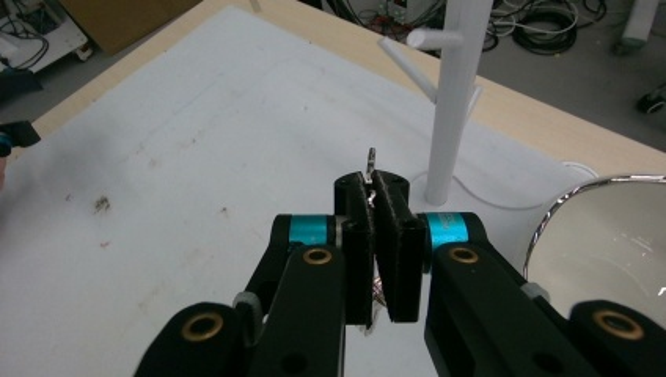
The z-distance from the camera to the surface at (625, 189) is 210 mm.
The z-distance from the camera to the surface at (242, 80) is 465 mm.
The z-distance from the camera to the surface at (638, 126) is 1047 mm.
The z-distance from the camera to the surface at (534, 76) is 1211 mm.
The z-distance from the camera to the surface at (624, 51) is 1178 mm.
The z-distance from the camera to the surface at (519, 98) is 390 mm.
